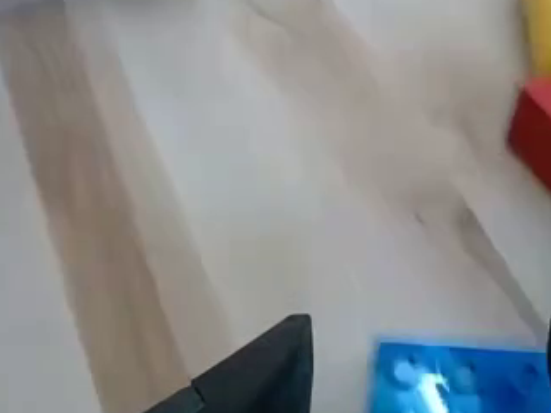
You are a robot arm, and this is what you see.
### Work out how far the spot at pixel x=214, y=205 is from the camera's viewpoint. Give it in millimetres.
roughly 195 mm

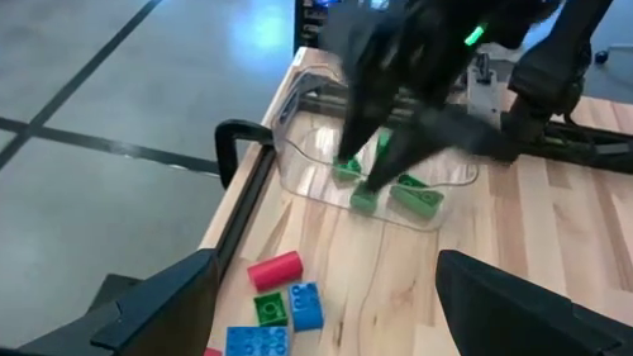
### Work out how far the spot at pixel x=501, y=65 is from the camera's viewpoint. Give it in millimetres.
roughly 779 mm

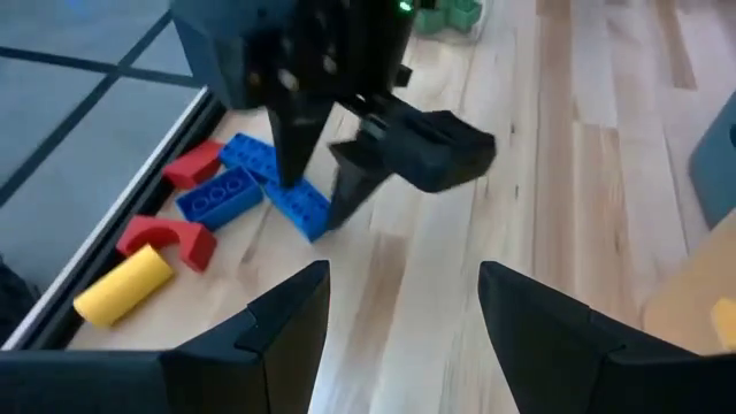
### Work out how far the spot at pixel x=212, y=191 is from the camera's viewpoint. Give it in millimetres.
roughly 315 mm

